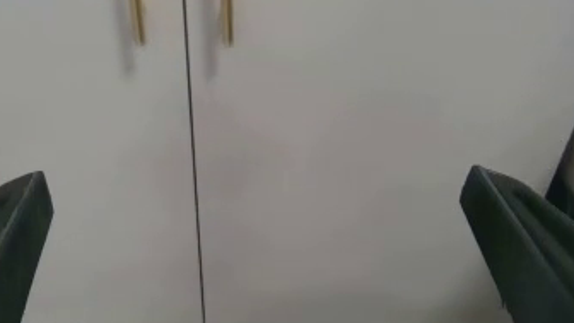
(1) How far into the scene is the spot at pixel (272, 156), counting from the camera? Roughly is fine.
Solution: 25 inches.
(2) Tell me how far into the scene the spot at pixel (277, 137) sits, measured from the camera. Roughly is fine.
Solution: 24 inches.
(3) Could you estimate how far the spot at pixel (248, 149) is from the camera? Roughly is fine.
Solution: 24 inches.
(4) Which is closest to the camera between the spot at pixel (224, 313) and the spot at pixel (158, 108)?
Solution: The spot at pixel (158, 108).
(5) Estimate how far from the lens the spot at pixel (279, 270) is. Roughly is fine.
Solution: 29 inches.
